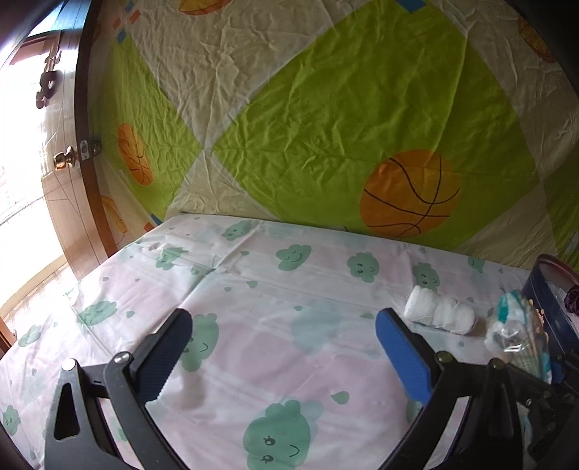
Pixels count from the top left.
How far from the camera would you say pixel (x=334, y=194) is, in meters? It's roughly 0.302 m from the lens.
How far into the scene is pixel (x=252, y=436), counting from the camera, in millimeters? 111 mm or so.
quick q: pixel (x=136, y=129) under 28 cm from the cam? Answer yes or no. no
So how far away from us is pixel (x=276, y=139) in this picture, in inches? The camera is 11.0 in from pixel (x=276, y=139).
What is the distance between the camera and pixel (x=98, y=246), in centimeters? It's about 52.1 cm away.
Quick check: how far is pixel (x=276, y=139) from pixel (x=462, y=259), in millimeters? Around 352 mm.
